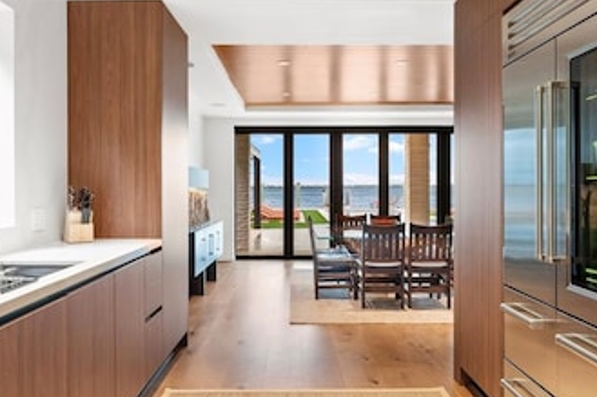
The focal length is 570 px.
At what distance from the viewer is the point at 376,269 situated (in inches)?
227

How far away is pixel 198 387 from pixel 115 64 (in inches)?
81.8

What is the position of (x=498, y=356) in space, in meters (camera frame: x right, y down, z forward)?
(0.97, 0.77, 2.79)

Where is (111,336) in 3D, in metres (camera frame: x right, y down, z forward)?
(-0.83, 0.61, 2.55)

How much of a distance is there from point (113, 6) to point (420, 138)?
694 centimetres

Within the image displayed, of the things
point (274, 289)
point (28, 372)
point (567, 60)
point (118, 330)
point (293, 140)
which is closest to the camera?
point (28, 372)

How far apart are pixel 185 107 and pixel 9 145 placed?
1741 millimetres

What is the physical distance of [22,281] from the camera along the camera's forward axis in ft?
6.84

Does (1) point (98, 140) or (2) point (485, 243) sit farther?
(1) point (98, 140)

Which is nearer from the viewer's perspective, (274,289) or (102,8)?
(102,8)

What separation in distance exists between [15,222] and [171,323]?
4.22ft

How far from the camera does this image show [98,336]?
2.38 metres

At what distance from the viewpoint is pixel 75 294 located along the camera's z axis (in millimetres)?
2135

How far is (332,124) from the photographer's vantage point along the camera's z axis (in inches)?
378

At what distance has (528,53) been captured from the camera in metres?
2.41

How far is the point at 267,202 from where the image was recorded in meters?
9.74

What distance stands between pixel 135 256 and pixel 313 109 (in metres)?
6.26

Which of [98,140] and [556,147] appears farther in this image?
[98,140]

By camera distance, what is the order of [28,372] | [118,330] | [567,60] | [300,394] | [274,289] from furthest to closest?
[274,289]
[300,394]
[118,330]
[567,60]
[28,372]

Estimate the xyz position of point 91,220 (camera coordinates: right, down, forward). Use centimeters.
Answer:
(-126, 13, 346)

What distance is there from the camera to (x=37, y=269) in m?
2.38

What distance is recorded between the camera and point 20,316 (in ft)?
5.70

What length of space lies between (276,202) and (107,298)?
724 centimetres
